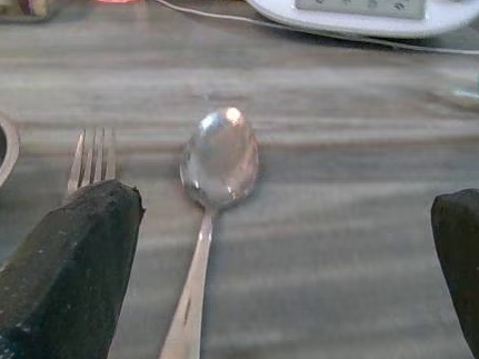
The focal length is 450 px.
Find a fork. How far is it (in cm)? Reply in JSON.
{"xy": [93, 163], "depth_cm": 24.9}
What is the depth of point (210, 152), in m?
0.237
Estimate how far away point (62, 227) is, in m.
0.074
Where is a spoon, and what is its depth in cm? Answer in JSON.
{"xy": [219, 160], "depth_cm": 23.5}
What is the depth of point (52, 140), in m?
0.275
